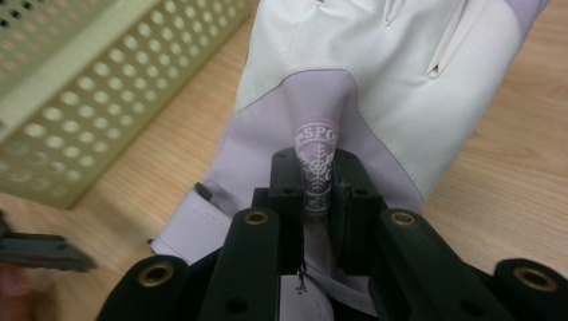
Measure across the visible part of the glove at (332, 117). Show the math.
Actual size ≈ 9.6 cm
Endpoints: (243, 78), (445, 168)
Apparent size = √((445 - 243)² + (168 - 78)²) = 221 px
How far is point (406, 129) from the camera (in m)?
0.11
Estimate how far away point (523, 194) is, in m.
0.19
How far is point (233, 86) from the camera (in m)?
0.28
